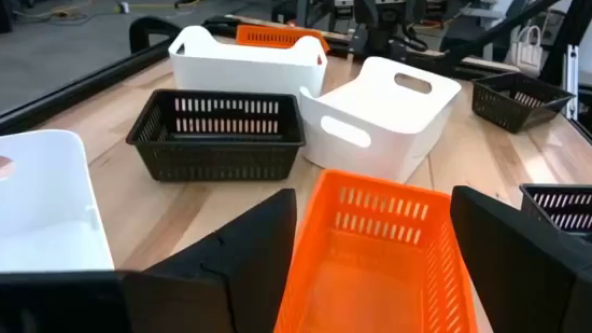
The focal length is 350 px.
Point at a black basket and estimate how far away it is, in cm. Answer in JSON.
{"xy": [236, 127], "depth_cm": 41.0}
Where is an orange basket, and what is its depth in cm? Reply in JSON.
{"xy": [379, 278], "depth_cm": 28.0}
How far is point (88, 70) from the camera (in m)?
2.414
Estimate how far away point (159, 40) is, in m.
0.656
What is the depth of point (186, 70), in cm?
41.4
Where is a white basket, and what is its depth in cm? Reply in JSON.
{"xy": [50, 236], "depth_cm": 26.8}
